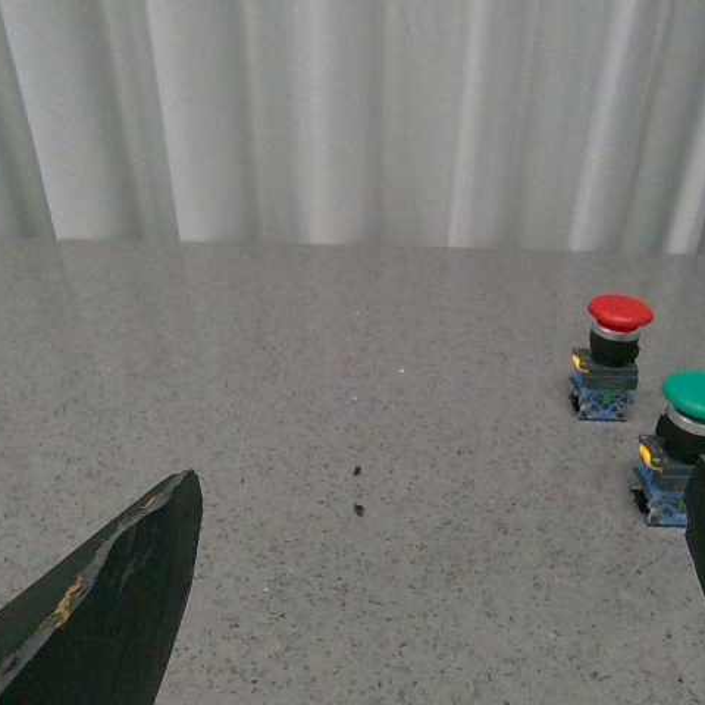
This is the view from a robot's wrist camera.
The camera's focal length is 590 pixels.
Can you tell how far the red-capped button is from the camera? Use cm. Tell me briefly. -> About 35.1 centimeters from the camera.
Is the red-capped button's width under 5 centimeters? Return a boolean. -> true
